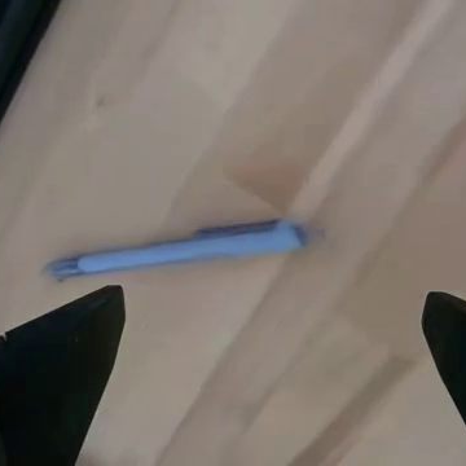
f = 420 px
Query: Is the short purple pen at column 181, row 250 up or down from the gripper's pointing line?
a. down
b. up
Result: a
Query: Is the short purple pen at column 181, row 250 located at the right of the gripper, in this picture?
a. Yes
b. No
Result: b
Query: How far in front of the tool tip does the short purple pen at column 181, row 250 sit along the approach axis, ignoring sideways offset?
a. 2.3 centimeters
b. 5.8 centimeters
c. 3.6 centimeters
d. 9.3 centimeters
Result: d
